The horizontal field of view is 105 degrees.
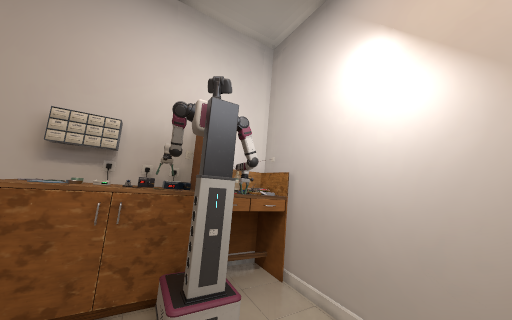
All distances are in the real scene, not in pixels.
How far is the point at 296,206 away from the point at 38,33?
239.3 cm

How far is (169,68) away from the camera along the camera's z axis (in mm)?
1863

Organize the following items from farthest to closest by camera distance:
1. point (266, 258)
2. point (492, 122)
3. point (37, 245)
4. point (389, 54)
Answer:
point (266, 258)
point (389, 54)
point (37, 245)
point (492, 122)

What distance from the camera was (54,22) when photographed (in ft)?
4.812

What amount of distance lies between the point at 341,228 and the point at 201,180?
102.5 cm

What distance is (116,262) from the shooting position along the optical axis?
1.164 m

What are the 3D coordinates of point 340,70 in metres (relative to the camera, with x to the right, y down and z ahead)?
(0.679, -0.719, 1.574)

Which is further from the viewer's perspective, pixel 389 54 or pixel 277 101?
pixel 277 101

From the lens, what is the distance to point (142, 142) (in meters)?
1.707

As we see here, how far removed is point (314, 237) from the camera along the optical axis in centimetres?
157.2

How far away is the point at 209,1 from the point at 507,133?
2370 millimetres

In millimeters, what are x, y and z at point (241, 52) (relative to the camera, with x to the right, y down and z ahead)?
(-169, -1254, 2284)

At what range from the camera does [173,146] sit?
1300 millimetres

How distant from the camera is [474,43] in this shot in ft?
3.034

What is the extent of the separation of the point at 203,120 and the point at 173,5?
5.070ft

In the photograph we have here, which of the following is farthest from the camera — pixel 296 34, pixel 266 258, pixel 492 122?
pixel 296 34

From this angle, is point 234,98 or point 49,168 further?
point 234,98

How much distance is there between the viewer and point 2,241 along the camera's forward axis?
0.946 m

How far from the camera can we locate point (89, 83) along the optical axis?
154.8 centimetres

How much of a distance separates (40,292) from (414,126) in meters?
2.159

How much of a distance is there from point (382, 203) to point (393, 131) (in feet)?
1.434

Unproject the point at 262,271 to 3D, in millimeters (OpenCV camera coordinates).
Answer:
(65, 1112, 1952)
